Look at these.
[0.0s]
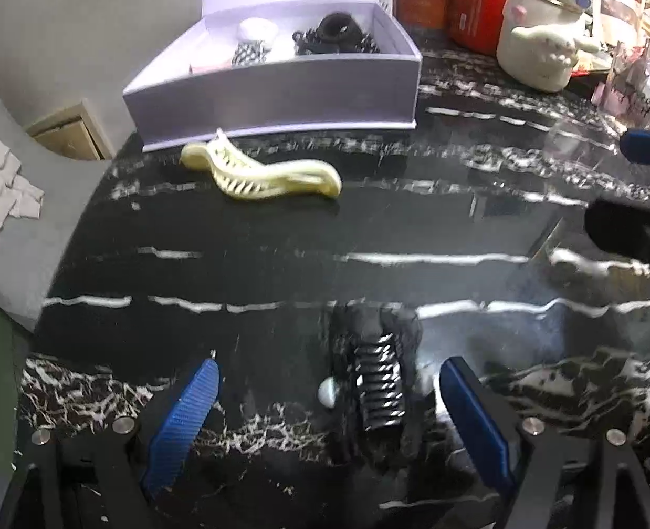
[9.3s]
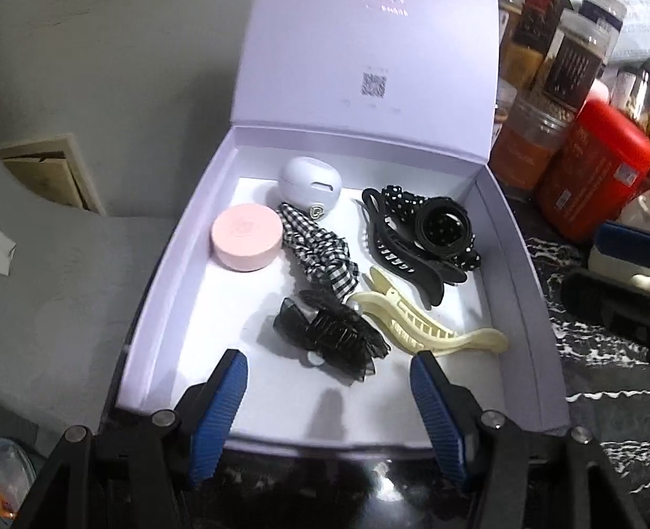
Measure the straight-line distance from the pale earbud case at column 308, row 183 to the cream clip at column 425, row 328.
12.8 cm.
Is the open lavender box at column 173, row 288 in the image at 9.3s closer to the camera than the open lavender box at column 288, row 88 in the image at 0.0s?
Yes.
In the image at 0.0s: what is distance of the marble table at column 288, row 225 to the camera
17.8 cm.
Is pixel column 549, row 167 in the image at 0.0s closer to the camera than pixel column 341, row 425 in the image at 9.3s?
No.
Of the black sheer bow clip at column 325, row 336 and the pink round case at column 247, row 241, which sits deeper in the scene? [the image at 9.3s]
The pink round case.
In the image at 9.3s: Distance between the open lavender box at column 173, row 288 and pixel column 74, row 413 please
44.0 cm.
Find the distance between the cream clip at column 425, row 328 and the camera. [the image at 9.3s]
19.8 cm.
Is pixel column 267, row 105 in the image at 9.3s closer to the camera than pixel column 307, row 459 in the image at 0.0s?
No.
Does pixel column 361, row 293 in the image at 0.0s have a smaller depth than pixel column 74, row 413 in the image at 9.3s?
Yes.
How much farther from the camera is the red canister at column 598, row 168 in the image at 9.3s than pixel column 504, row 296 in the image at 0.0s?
7.7 cm.
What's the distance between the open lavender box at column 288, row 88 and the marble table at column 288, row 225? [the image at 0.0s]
10.2 cm.
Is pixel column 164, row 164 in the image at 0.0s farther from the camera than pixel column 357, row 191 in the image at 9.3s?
No.
